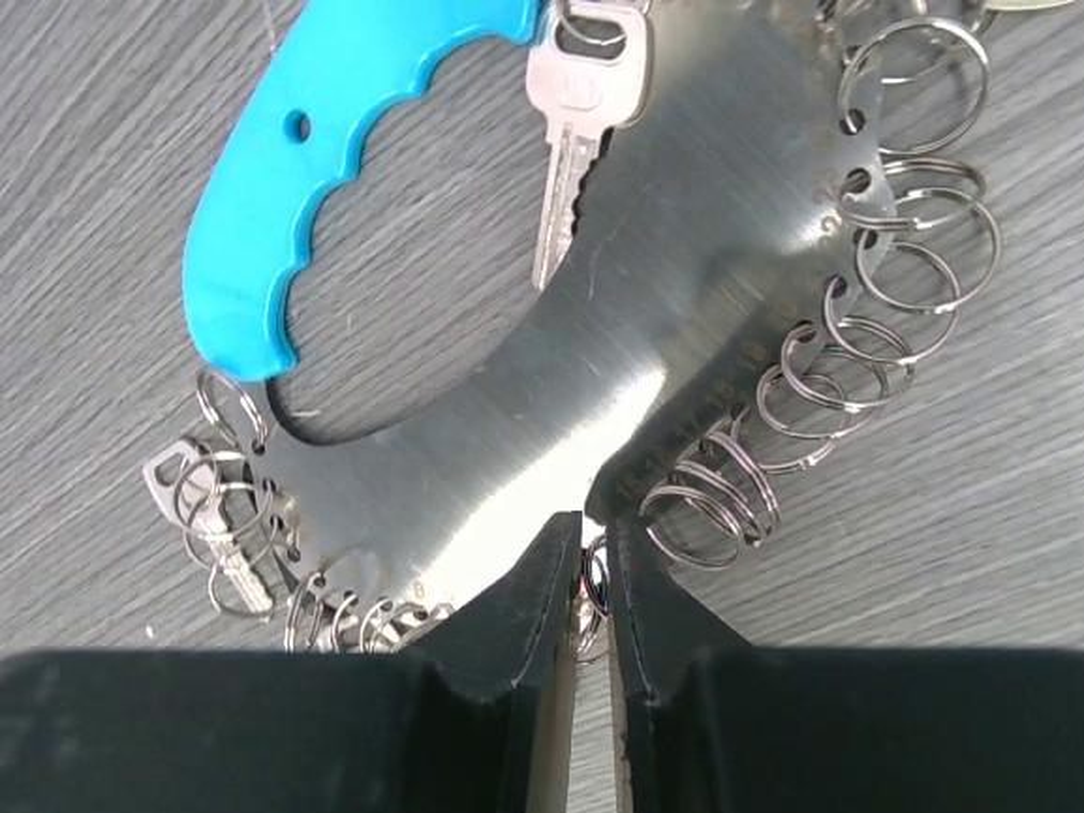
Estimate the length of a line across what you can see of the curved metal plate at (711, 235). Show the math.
Physical size ≈ 16.4 cm
Opposite edges: (338, 586), (837, 54)
Size in the image = √((837 - 338)² + (586 - 54)²) = 729 px
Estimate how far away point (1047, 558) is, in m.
0.14
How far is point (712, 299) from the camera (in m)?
0.14
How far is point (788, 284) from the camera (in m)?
0.14
